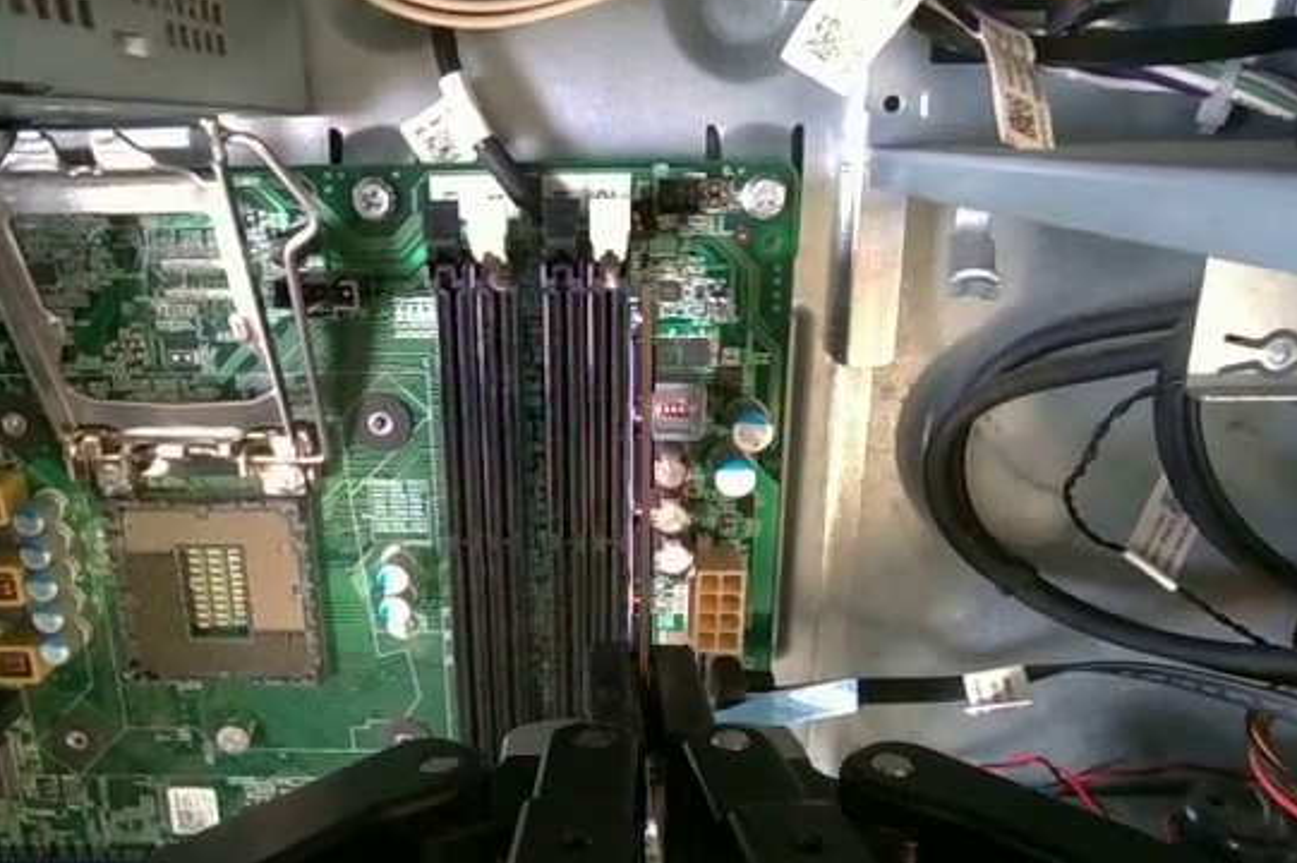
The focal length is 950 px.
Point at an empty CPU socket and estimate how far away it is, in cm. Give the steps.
Position in the image: (214, 578)
Edge pixels: (122, 594), (311, 589)
Size in the image = √((311 − 122)² + (594 − 589)²) = 189 px
Physical size ≈ 4.0 cm
Distance from the camera = focal length × physical size ÷ size in the image = 950 × 4.0 ÷ 189 = 20.1 cm
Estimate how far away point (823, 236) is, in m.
0.184
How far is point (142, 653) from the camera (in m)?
0.202
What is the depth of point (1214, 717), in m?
0.217
